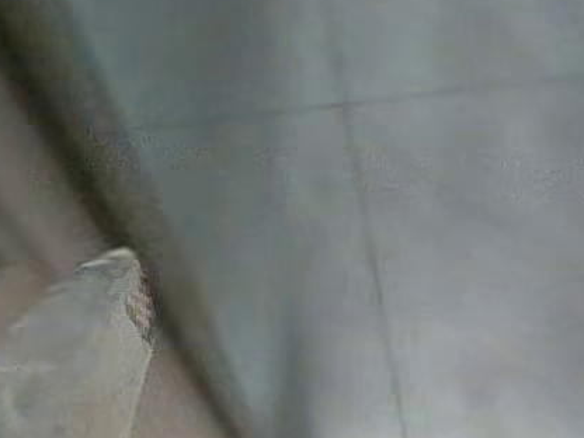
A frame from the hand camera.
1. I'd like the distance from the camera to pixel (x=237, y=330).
That's 1.24 meters.
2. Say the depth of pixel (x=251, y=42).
About 1.42 meters from the camera.
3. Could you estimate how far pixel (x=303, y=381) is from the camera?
That's 1.20 meters.
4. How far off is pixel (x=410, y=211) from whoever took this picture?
Somewhere near 1.29 meters.
